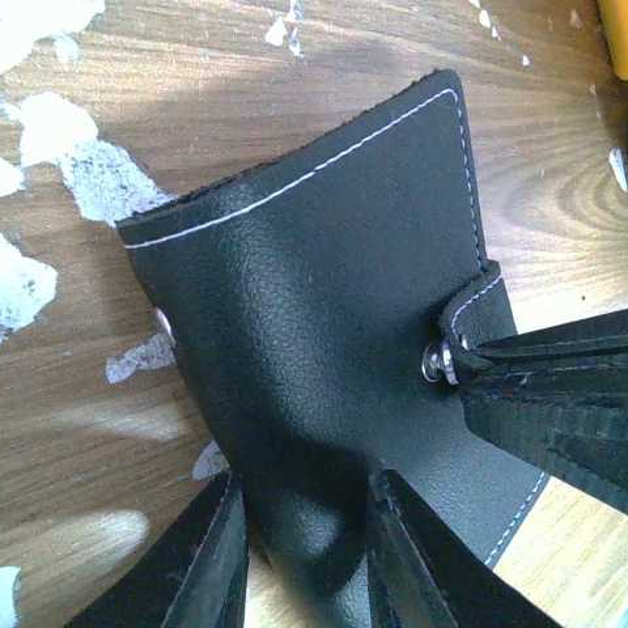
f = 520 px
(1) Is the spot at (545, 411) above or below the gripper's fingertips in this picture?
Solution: above
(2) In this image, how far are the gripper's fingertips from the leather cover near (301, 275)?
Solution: 45 millimeters
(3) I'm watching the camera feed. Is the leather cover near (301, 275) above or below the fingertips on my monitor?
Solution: above
